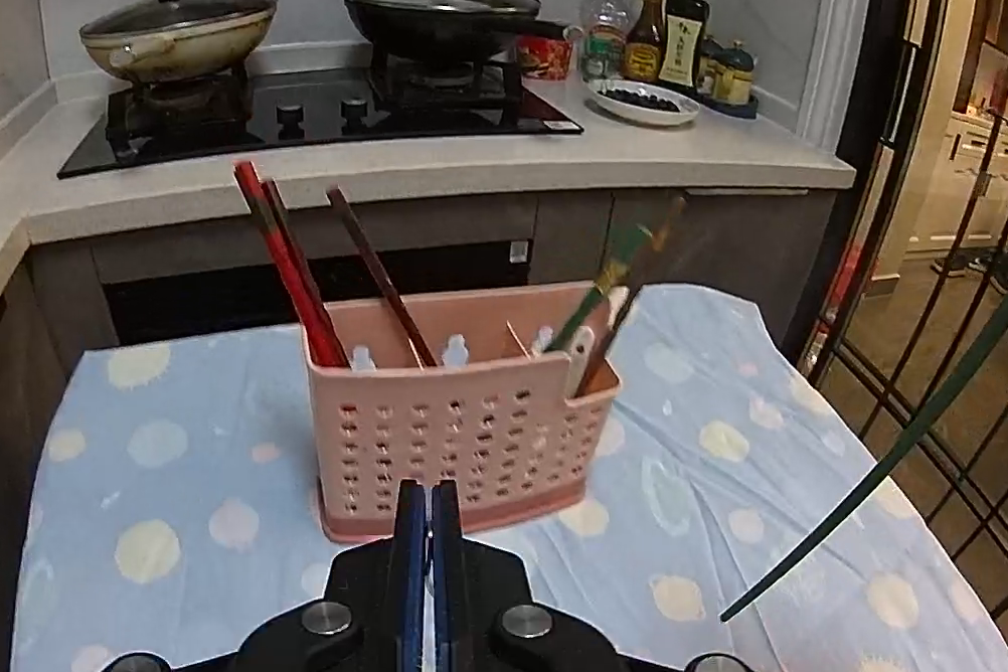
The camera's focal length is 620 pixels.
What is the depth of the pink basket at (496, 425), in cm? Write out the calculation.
Real size: about 17.5 cm
Opposite edges: (314, 424), (615, 397)
Apparent size = sqrt((615 - 314)^2 + (424 - 397)^2) = 302 px
Distance from the camera = focal length * real size / apparent size = 620 * 17.5 / 302 = 35.9 cm
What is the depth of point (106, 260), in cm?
70.4
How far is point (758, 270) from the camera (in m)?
1.007
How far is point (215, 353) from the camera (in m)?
0.510
